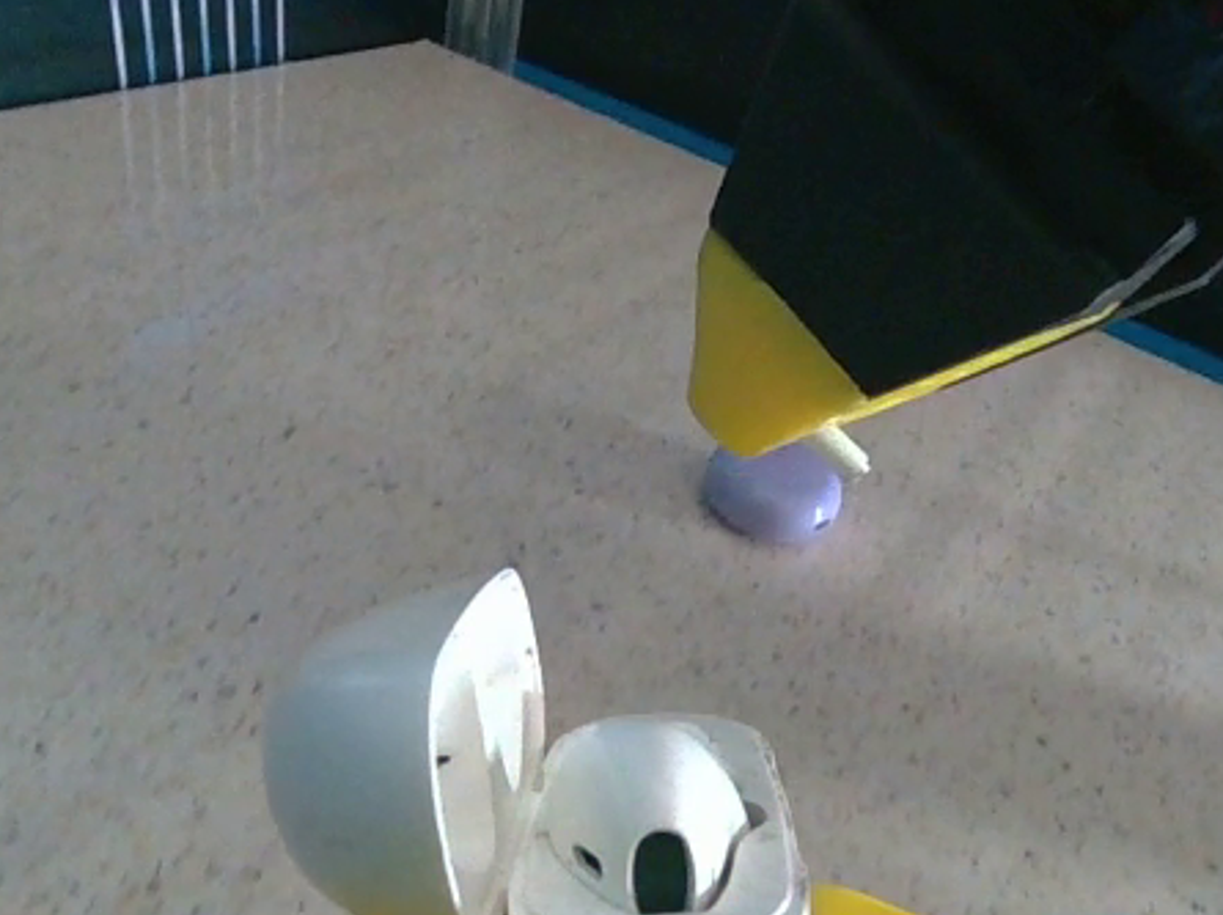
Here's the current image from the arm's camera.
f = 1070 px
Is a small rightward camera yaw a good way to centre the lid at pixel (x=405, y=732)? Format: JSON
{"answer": "no"}
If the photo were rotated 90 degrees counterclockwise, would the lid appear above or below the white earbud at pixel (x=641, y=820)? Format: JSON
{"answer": "below"}
